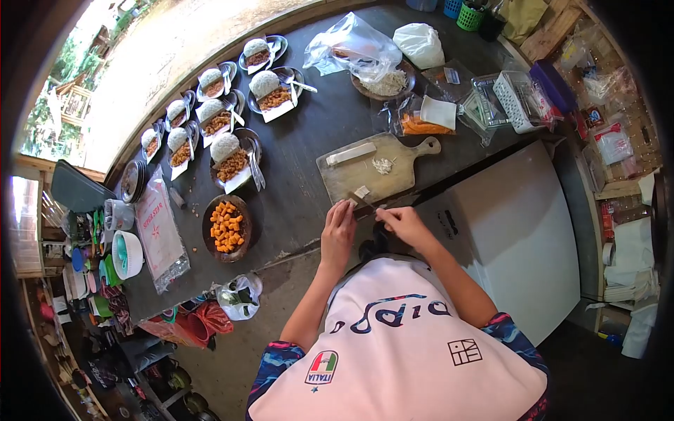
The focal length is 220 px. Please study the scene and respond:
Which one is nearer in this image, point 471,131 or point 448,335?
point 448,335

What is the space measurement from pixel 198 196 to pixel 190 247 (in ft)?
0.560

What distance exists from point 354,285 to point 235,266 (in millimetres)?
357

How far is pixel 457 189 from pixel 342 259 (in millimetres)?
411

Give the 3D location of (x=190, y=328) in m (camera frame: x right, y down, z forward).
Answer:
(-1.291, 0.934, 1.348)

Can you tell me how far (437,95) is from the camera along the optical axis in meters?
0.516

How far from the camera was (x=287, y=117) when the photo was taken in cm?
56.5

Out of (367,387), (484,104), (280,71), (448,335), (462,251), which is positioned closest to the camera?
(367,387)

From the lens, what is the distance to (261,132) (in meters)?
0.574

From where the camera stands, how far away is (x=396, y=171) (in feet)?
1.669

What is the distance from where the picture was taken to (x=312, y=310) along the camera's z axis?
0.468 metres

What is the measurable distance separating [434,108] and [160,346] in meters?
3.204

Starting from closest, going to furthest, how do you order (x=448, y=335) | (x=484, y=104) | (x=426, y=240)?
1. (x=448, y=335)
2. (x=426, y=240)
3. (x=484, y=104)

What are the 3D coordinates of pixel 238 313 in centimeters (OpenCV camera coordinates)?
(-65.7, 60.7, 119.5)

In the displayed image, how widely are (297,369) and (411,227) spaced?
1.106ft

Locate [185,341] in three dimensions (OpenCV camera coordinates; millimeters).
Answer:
(-1317, 1033, 1264)

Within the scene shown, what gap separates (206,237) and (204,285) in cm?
16.8

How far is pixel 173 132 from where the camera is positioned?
577mm

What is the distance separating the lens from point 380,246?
144.4 centimetres

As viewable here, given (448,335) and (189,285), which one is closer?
(448,335)

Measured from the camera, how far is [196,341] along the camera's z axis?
4.368 feet

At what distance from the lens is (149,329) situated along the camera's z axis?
97.1cm

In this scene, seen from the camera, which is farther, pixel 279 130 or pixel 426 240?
pixel 279 130
